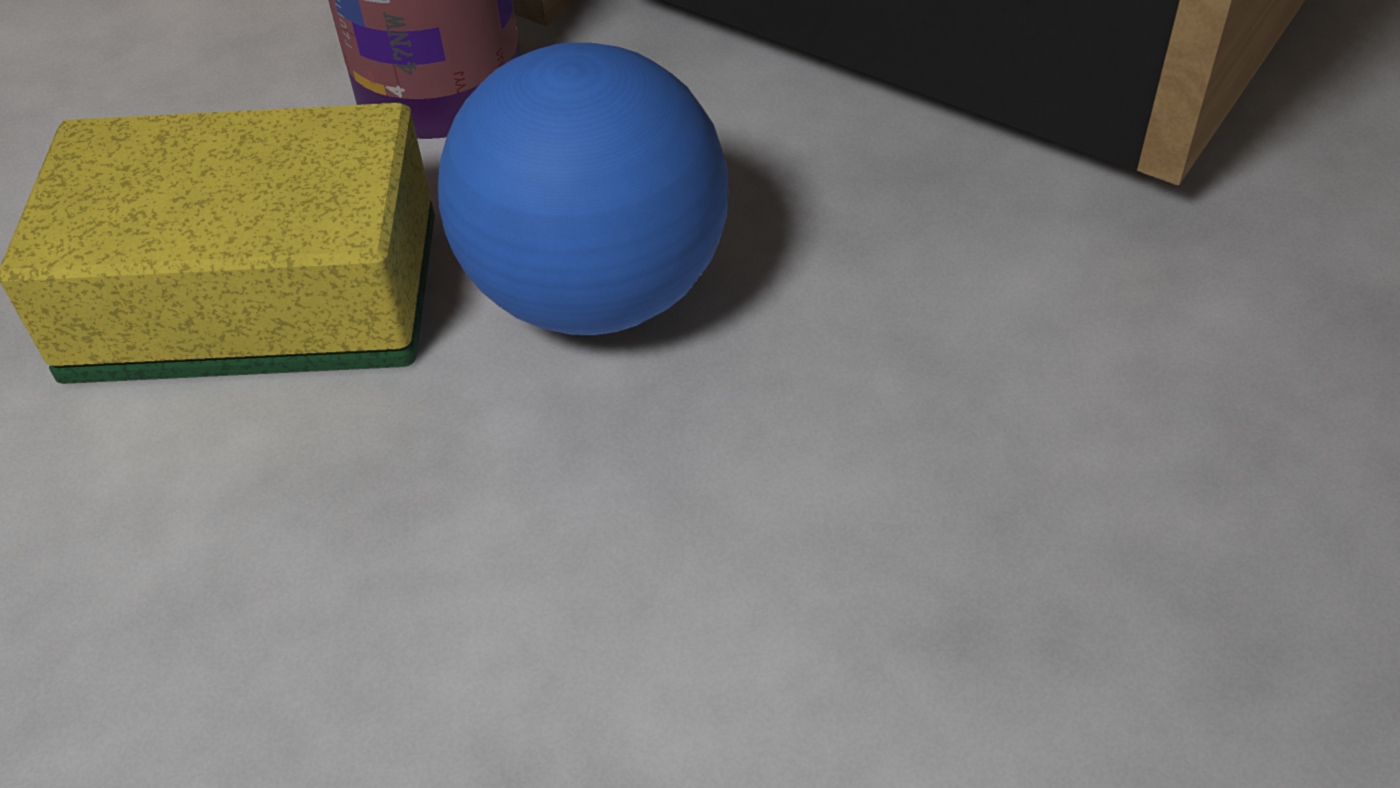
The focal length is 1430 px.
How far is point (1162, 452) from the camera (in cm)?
34.4
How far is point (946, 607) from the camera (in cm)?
31.8
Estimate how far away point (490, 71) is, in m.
0.425
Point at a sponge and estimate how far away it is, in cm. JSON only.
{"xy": [225, 244], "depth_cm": 34.5}
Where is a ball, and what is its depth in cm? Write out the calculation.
Location: (583, 188)
Edge pixels: (583, 42), (583, 334)
Size in pixels = 334 - 42 = 292 px
True size ~ 7.0 cm
Distance = focal length * true size / size in pixels = 1430 * 7.0 / 292 = 34.3 cm
